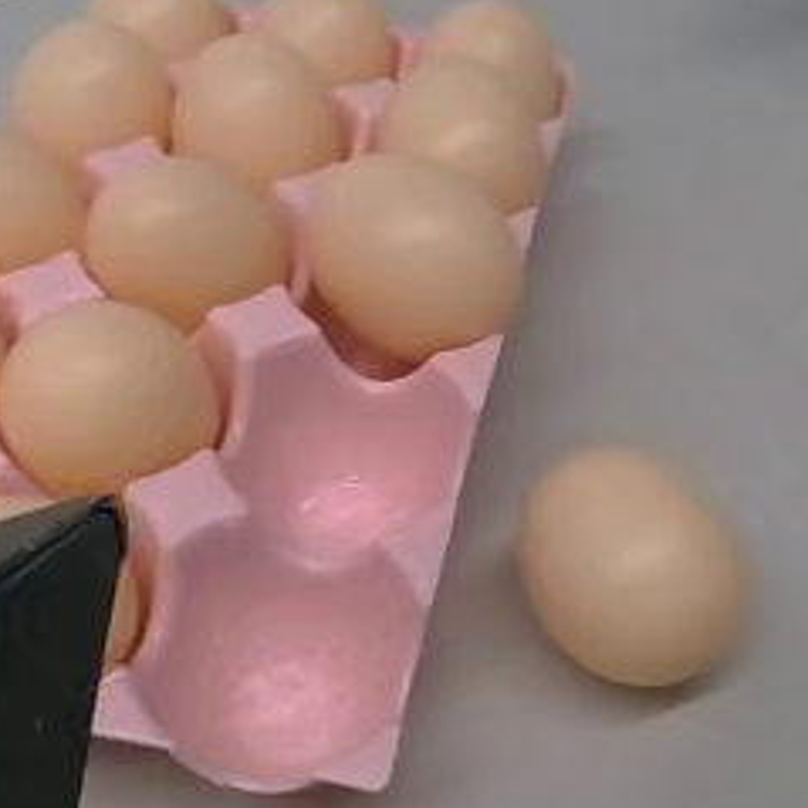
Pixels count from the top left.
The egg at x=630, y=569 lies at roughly twenty-two centimetres from the camera.
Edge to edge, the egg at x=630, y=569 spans four centimetres.
